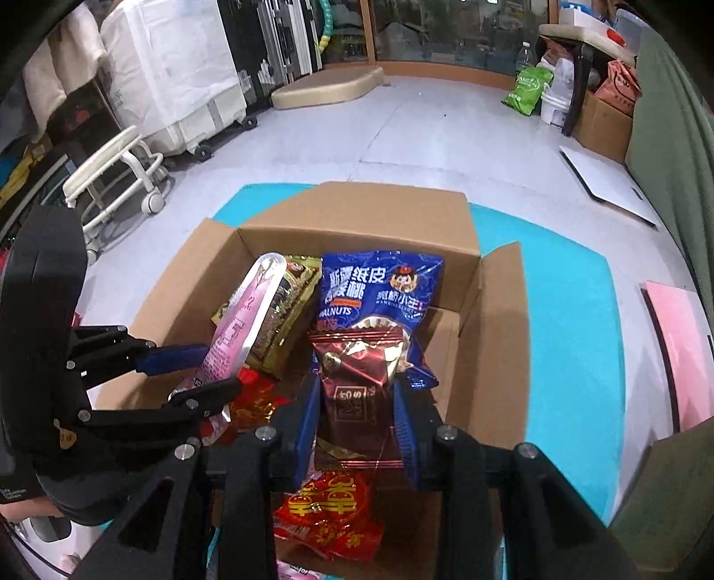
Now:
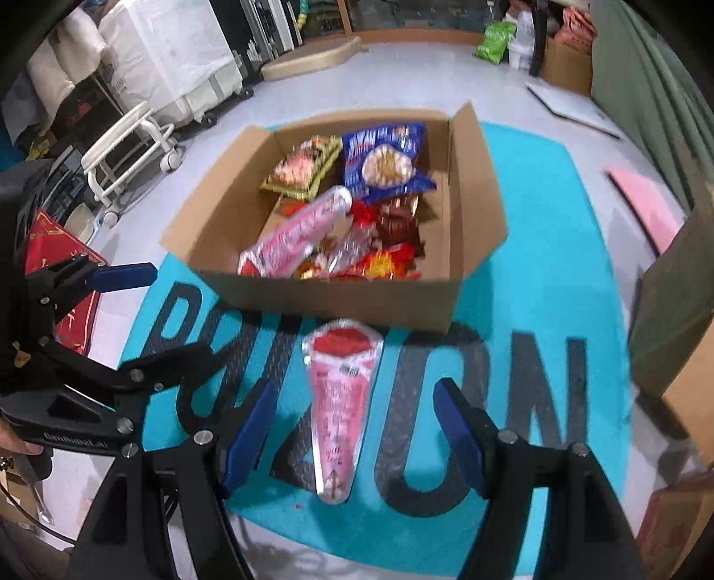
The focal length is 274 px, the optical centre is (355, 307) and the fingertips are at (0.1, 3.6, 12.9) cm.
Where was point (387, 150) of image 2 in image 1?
[381, 317]
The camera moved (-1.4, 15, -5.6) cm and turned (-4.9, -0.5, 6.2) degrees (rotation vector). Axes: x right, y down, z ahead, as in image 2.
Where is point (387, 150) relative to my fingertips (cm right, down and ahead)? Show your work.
Same point in image 1: (381, 317)
Lens distortion: too large to triangulate
Depth ≈ 24.7 cm
Right of the camera ≈ 3.3 cm
Down from the camera ≈ -16.1 cm
From the fingertips = (right, down, depth) - fingertips = (3.3, -16.1, 24.7) - (0.1, 3.6, 12.9) = (3.2, -19.7, 11.8) cm
Would closing now pinch that exact spot? no
